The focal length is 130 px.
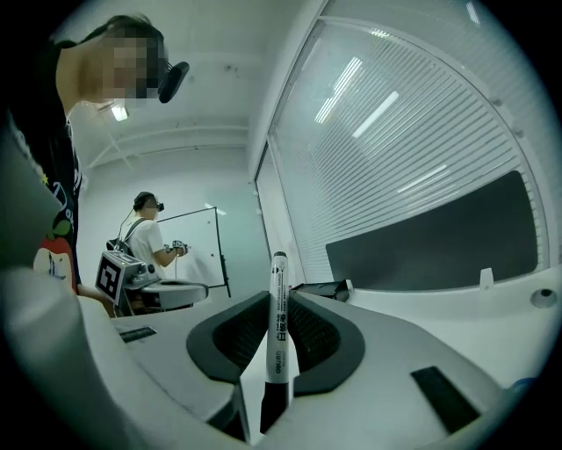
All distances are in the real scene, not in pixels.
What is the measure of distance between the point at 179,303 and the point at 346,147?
75.6cm

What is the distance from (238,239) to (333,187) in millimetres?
1550

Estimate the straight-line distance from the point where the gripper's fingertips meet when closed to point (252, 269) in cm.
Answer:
180.7

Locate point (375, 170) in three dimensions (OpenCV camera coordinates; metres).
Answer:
(0.361, -0.203, 0.419)

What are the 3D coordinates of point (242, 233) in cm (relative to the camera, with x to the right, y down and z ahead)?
(-54.9, 14.3, 190.0)

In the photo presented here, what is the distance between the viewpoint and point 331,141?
59.7cm

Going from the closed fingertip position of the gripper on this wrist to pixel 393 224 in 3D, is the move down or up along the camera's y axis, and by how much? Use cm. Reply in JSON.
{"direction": "up", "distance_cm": 5.0}

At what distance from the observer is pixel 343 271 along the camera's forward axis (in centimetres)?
58.3

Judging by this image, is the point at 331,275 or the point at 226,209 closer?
the point at 331,275

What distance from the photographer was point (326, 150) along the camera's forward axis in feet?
2.11

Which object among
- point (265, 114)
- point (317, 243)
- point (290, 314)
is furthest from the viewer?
point (265, 114)

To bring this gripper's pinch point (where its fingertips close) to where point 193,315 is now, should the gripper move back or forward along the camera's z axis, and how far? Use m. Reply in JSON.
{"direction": "back", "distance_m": 0.049}

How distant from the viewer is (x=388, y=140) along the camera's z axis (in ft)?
1.12

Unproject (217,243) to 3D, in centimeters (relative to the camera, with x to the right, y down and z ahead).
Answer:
(-68.0, 21.9, 134.8)

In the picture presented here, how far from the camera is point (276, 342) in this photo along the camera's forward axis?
0.08 meters

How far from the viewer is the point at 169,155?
78.16 inches

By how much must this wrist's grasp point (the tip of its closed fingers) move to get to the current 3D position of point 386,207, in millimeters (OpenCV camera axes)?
(393, -110, 296)

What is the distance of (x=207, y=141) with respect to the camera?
2.17 meters

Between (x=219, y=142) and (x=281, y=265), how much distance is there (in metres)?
3.00

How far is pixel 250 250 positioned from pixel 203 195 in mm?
1162

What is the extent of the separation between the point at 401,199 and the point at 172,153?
330.4 centimetres

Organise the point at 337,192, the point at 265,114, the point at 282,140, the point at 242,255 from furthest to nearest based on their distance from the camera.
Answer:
the point at 242,255
the point at 265,114
the point at 282,140
the point at 337,192

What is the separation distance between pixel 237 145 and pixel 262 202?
1.45 m

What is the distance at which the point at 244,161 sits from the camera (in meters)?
2.32

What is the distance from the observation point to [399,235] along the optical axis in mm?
337

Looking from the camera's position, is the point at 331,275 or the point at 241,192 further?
the point at 241,192

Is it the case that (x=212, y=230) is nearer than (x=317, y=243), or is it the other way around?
(x=317, y=243)
